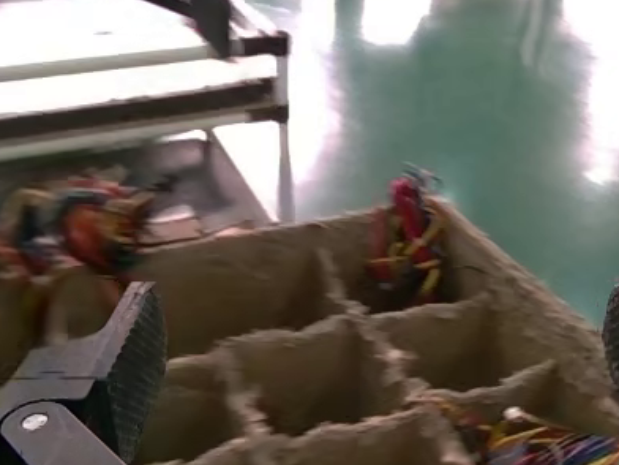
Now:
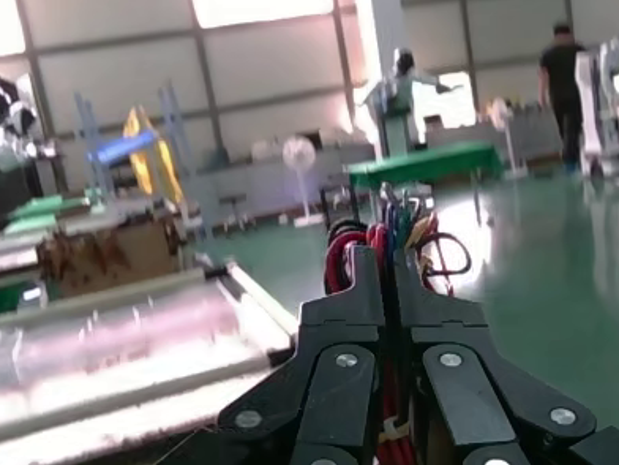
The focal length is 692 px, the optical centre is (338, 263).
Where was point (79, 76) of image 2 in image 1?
out of view
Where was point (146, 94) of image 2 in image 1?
out of view
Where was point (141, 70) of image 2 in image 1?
out of view
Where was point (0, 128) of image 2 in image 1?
out of view
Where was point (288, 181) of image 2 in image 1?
out of view
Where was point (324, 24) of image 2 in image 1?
out of view
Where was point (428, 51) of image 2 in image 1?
out of view
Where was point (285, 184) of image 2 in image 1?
out of view
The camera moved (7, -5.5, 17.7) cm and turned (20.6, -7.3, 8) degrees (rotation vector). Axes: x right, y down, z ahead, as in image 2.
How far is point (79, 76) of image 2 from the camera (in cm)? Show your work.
Match in image 1: out of view, so can't triangulate
Depth by eye ≈ 809.5 cm
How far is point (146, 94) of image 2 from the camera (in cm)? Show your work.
Match in image 1: out of view, so can't triangulate
Depth by eye ≈ 836.5 cm
